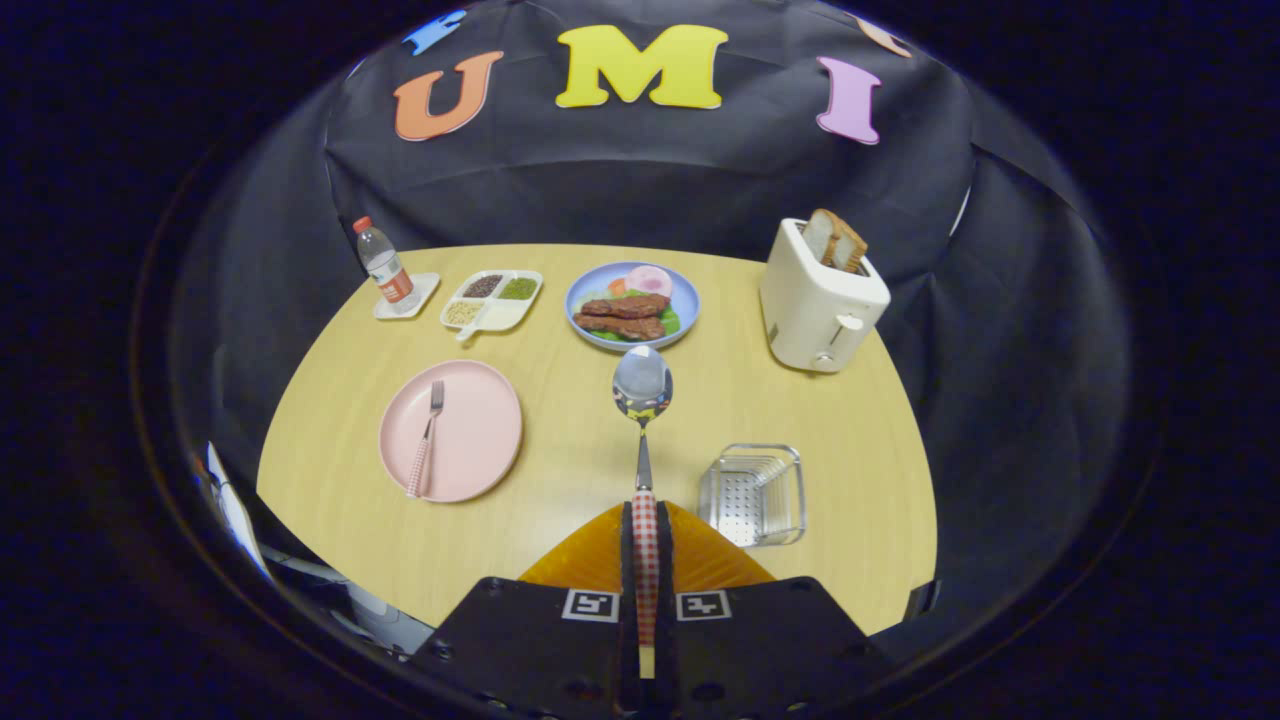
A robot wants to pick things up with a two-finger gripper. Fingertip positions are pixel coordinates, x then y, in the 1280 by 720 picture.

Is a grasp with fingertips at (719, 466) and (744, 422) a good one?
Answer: No

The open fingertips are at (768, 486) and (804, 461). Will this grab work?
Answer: Yes

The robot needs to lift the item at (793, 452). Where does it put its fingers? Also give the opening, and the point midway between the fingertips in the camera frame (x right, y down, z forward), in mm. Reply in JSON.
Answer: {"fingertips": [[770, 491], [797, 447]], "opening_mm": 62, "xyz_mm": [129, 111, 273]}

